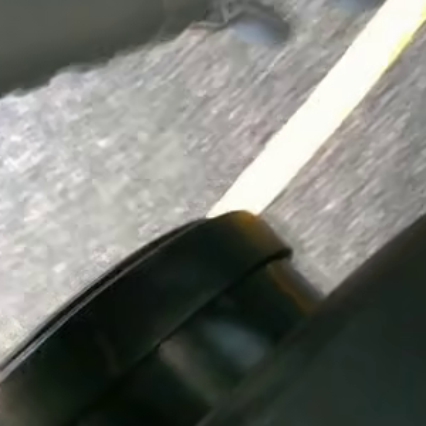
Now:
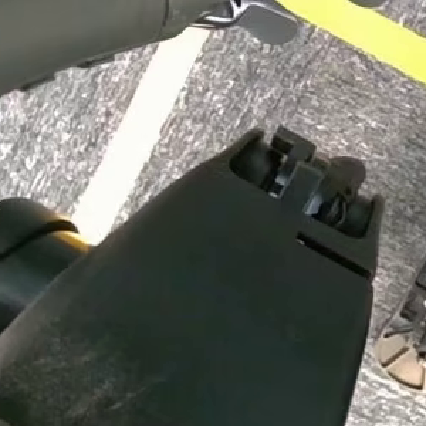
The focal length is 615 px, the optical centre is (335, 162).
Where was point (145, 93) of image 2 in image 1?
[348, 63]
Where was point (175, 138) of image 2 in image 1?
[370, 116]
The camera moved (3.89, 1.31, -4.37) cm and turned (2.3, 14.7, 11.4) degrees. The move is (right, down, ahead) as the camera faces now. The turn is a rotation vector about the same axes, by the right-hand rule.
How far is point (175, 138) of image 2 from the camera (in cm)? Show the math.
Same point in image 1: (370, 116)
Lens distortion: small
With the camera's turn undone = (370, 116) rotated by (-2.3, -14.7, -11.4) degrees = (204, 150)
Parallax in x = 204 - 175 = 29 px
Pixels from centre = 204 - 335 = -131 px
Depth = (focal length * move right - pixels from centre * move ahead) / parallax = (615 * 3.89 - (-131) * (-4.37)) / 29 = (2392.35 - 572.47) / 29 = 1819.88 / 29 = 62.8 cm
